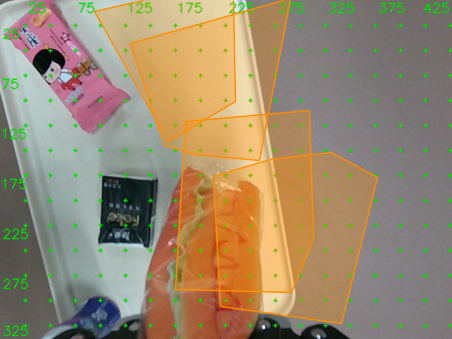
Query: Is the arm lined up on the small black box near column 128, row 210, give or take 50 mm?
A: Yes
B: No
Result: B
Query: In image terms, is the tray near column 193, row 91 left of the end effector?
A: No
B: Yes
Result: B
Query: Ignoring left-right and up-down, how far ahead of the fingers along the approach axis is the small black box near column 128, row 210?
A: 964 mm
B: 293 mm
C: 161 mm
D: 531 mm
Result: C
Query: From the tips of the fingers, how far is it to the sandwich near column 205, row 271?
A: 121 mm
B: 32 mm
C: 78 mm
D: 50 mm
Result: D
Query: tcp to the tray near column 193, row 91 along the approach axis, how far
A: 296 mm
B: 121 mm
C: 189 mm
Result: C
